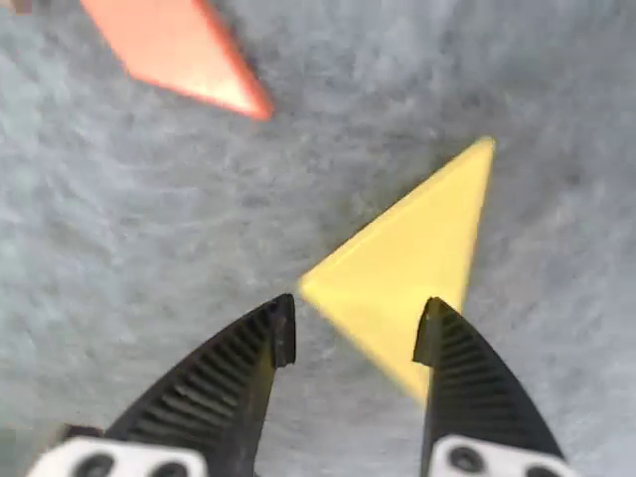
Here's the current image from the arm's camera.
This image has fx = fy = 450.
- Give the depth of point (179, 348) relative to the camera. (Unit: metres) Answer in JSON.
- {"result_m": 0.161}
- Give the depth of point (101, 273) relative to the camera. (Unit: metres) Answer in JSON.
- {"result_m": 0.148}
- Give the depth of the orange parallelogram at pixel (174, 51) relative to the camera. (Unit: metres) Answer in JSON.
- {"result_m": 0.116}
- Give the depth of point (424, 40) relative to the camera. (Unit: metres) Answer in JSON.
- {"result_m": 0.119}
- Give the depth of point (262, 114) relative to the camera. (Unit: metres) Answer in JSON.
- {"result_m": 0.123}
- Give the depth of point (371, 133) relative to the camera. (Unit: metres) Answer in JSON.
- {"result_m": 0.129}
